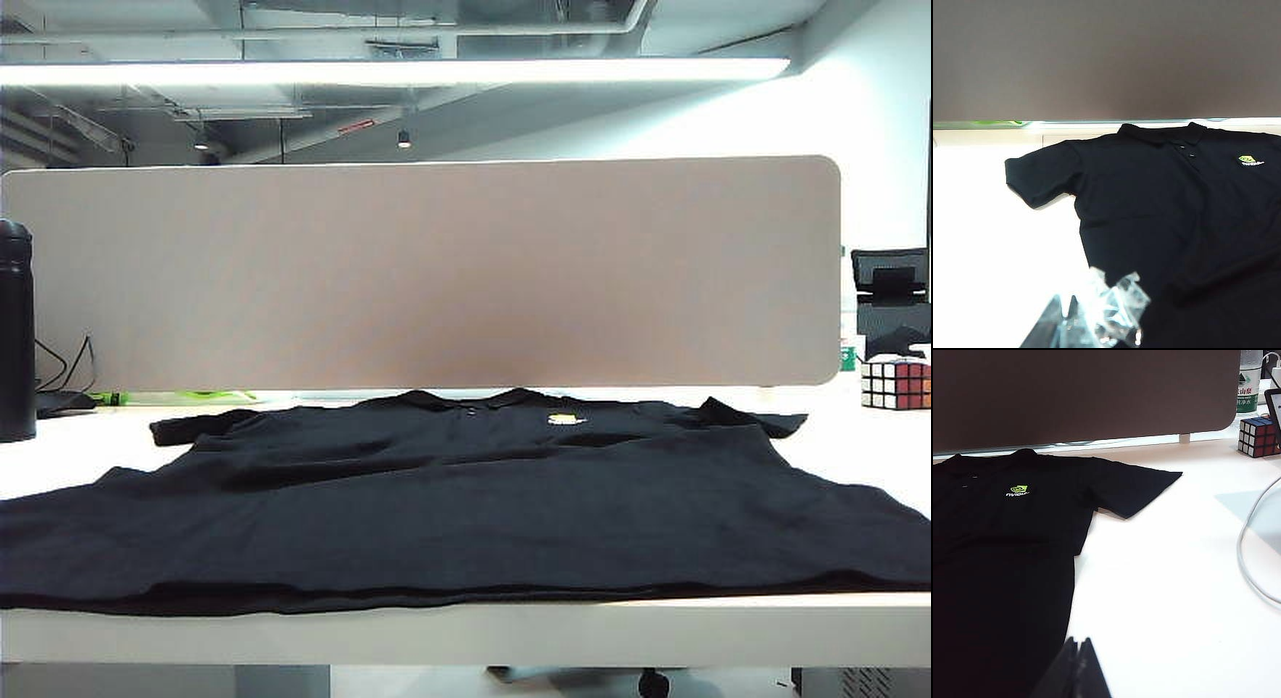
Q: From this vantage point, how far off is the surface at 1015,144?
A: approximately 658 mm
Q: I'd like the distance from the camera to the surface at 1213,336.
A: approximately 279 mm
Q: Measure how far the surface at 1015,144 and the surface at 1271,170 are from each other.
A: approximately 477 mm
